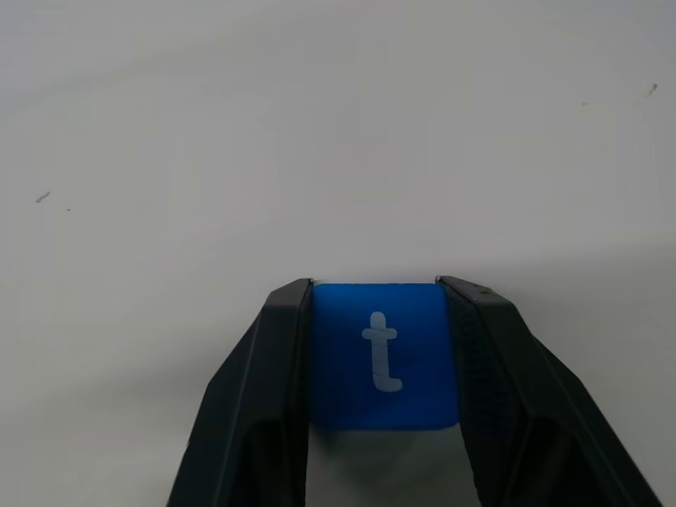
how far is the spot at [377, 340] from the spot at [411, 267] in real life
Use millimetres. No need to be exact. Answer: 28
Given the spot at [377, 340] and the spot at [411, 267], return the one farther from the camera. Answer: spot at [411, 267]
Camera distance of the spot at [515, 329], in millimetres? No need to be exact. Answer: 70
